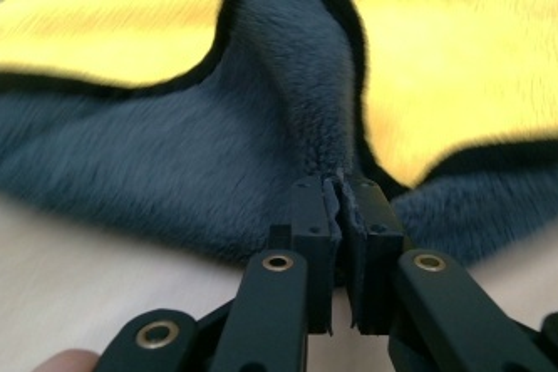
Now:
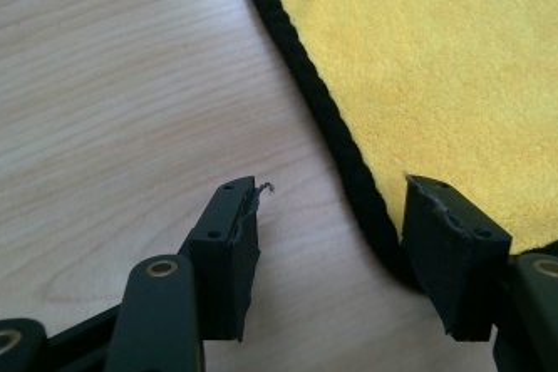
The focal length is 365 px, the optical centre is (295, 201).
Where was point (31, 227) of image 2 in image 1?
out of view
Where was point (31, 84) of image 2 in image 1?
out of view
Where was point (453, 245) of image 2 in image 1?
on the gripper
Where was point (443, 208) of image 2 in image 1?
on the gripper
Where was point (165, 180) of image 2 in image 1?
out of view
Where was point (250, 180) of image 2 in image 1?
on the gripper
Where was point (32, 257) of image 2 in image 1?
out of view
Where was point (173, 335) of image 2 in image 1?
on the gripper
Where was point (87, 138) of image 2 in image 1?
out of view
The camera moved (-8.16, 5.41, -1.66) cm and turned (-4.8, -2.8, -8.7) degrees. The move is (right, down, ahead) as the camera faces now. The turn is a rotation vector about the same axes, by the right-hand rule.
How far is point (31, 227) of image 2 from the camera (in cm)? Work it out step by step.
Match in image 1: out of view, so can't triangulate
Depth by eye ≈ 11.4 cm
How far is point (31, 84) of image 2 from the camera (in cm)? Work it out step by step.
Match in image 1: out of view, so can't triangulate
Depth by eye ≈ 13.7 cm
